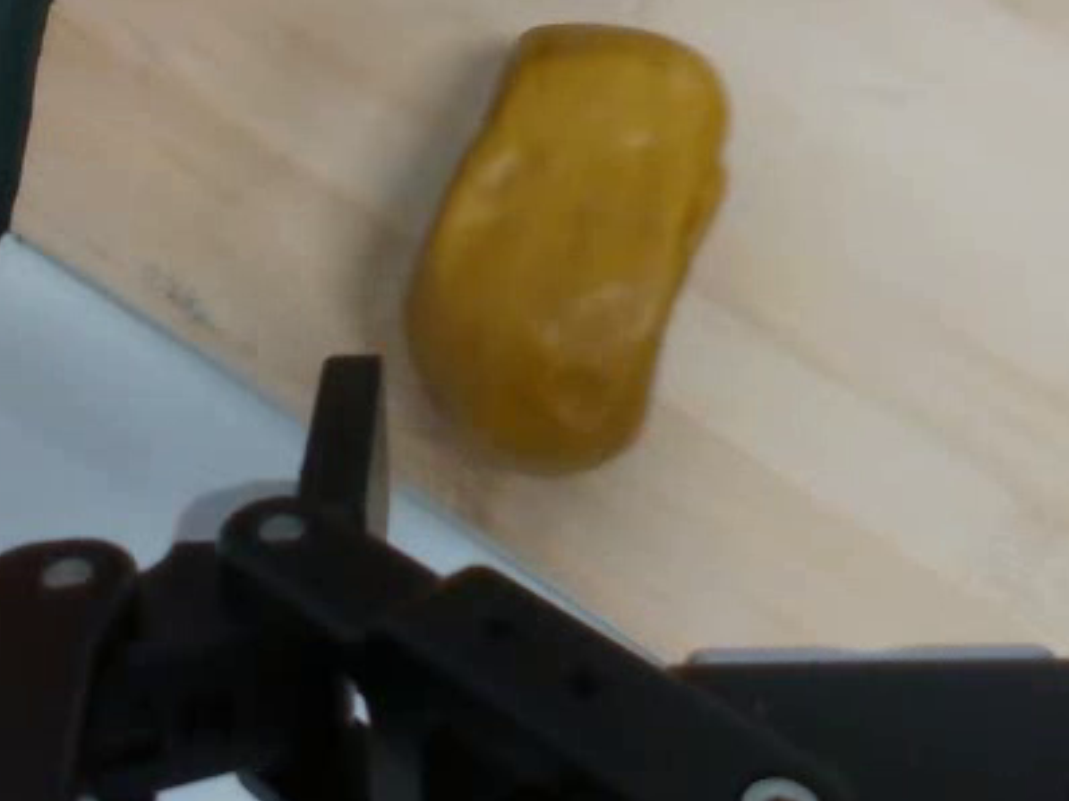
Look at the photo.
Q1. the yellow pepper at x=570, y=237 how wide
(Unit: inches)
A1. 1.9 in

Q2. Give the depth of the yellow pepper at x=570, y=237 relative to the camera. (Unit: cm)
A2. 30.8 cm

